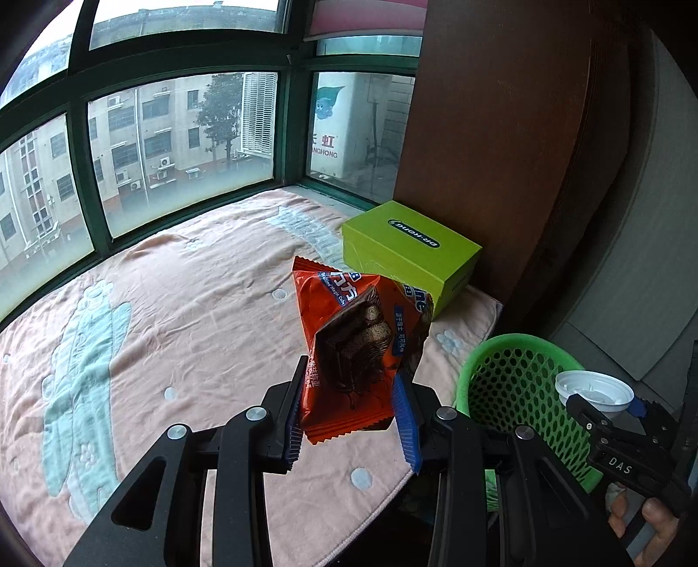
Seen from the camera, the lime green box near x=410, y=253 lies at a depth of 39.5 cm.
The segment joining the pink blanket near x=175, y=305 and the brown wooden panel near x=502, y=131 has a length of 61.1 cm.
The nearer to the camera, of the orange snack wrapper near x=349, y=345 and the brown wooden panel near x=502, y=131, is the orange snack wrapper.
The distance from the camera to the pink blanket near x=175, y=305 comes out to 38.4 cm.
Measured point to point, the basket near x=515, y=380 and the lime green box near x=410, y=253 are 28.7 cm apart.
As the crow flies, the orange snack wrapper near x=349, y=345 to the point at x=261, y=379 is 25.0 cm.
